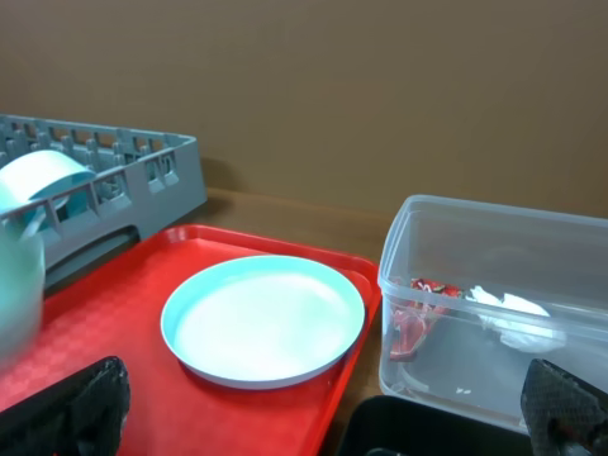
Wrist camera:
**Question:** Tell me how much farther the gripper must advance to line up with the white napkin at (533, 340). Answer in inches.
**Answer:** Still 5.2 in.

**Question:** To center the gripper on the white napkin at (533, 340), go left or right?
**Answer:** My answer: right.

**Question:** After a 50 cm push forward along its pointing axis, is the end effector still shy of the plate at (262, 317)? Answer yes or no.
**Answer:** no

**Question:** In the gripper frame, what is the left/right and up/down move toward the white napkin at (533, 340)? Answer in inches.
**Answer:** It's 5.1 in to the right and 3.9 in down.

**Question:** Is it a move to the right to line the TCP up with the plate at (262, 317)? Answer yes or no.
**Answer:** no

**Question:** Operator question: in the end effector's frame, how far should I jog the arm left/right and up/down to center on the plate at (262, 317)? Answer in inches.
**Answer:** To line the gripper up with the plate at (262, 317) in its own frame, it should move 2.4 in to the left and 6.8 in down.

